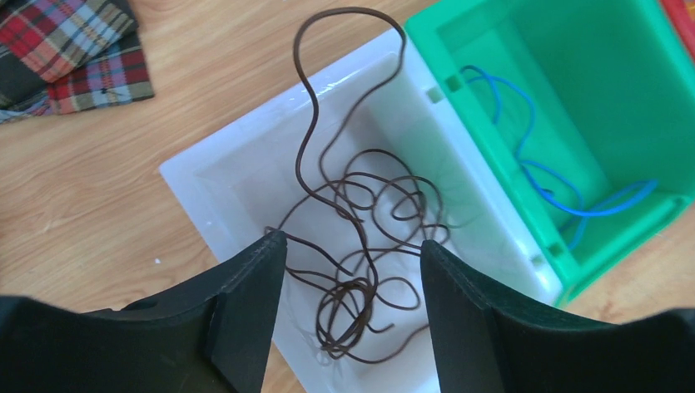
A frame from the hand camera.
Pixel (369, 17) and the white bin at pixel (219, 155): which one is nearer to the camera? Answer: the white bin at pixel (219, 155)
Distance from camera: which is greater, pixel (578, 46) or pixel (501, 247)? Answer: pixel (578, 46)
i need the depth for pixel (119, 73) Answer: 214 millimeters
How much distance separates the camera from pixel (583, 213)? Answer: 222 millimeters
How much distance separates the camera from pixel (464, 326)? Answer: 89 millimeters
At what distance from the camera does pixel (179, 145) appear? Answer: 220 millimeters
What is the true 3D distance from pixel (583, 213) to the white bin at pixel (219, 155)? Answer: 216 millimeters
